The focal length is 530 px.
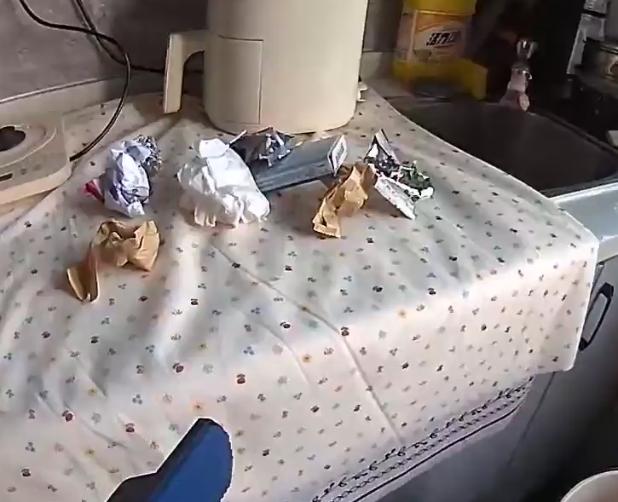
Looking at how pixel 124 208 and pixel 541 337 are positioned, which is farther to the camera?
pixel 541 337

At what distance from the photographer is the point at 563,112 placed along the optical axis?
2.825 ft

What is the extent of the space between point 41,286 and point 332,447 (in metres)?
0.30

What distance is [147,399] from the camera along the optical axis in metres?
0.34

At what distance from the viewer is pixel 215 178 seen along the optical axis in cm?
50.6

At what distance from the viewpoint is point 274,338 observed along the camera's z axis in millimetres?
387

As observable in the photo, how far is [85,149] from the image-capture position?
0.63 m

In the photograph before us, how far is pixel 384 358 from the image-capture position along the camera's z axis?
0.42m

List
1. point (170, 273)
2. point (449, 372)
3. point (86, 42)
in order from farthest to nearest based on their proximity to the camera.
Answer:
point (86, 42) → point (449, 372) → point (170, 273)

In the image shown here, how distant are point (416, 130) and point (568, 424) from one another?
0.64 meters

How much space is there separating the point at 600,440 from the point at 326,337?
0.99 m

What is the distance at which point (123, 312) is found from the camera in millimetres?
409

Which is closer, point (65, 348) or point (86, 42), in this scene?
point (65, 348)

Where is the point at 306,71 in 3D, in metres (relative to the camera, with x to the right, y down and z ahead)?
(-0.010, -0.225, 0.636)

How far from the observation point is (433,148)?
0.66 metres

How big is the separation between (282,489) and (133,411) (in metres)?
0.18

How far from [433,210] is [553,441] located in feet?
2.15

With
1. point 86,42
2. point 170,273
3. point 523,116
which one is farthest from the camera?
point 523,116

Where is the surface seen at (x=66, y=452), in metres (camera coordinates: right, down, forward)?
(-0.176, 0.133, 0.319)

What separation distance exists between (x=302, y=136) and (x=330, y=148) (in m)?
0.18

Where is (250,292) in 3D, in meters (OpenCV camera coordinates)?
(-0.049, 0.033, 0.430)

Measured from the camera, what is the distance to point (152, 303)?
412 millimetres

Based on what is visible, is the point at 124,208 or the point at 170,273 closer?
the point at 170,273
